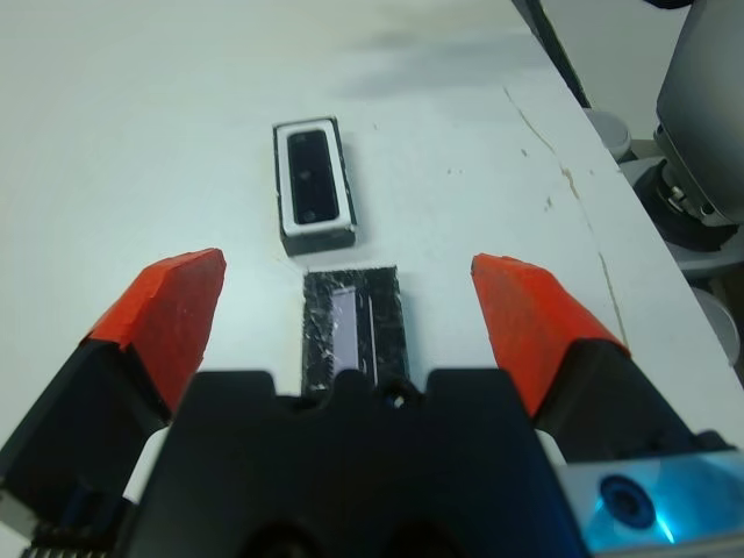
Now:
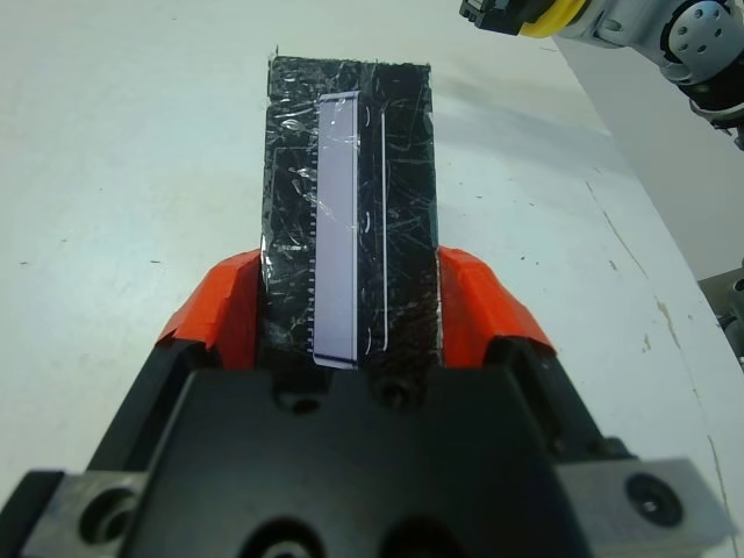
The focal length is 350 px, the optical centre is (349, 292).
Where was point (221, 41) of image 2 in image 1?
[192, 80]
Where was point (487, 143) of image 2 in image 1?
[415, 84]
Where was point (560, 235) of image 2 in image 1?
[480, 142]
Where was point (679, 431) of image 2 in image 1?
[573, 257]
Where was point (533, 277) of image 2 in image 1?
[458, 183]
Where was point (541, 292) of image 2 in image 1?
[465, 192]
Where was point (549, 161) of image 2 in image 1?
[469, 79]
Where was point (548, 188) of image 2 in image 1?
[468, 106]
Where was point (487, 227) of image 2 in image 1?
[421, 156]
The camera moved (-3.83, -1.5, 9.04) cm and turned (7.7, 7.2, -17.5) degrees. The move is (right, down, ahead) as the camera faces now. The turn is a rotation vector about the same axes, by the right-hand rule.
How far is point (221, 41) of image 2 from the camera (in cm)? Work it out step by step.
In image 1: (192, 80)
Lens distortion: small
Corrected for the turn = (192, 80) rotated by (-7.7, -7.2, 17.5) degrees = (216, 89)
Disparity in y = 89 - 41 = 48 px
Pixels from centre = 89 - 292 = -203 px
Depth = (focal length * move down - pixels from centre * move ahead) / disparity = (350 * (-1.5) - (-203) * 9.04) / 48 = (-525 - (-1835.12)) / 48 = 1310.12 / 48 = 27.3 cm
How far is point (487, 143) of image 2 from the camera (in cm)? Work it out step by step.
In image 1: (415, 84)
Lens distortion: small
Corrected for the turn = (415, 84) rotated by (-7.7, -7.2, 17.5) degrees = (416, 167)
Disparity in x = 416 - 487 = -71 px
Pixels from centre = 416 - 349 = 67 px
Depth = (focal length * move right - pixels from centre * move ahead) / disparity = (350 * (-3.83) - 67 * 9.04) / (-71) = (-1340.5 - 605.68) / (-71) = -1946.18 / (-71) = 27.4 cm
